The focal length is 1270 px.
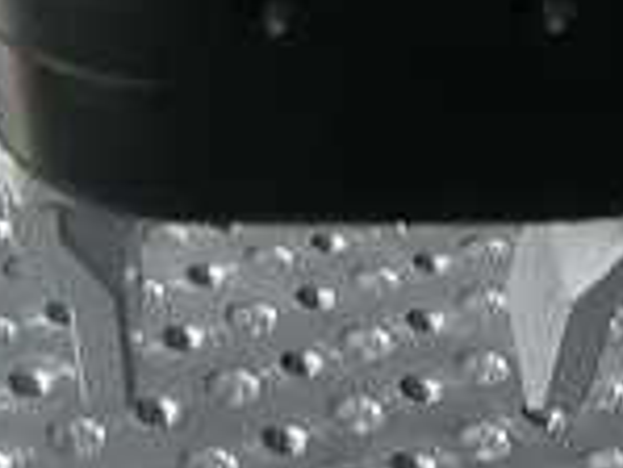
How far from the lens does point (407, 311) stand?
0.744ft

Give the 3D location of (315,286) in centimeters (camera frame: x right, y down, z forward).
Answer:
(0.1, 0.9, 22.9)

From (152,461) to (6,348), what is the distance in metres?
0.034

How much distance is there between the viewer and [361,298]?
228 millimetres

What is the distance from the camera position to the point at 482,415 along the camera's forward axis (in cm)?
20.5

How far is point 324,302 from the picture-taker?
0.746ft

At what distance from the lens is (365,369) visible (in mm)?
210

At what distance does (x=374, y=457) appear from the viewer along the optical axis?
191 millimetres

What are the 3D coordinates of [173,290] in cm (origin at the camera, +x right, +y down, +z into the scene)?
(-2.4, 1.0, 22.1)

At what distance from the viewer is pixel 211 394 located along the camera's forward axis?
0.197 meters

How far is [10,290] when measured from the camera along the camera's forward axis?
212 millimetres

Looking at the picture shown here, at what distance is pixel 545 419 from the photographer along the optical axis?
20.8 cm

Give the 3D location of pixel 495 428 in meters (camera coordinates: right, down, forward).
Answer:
(0.029, 0.031, 0.203)
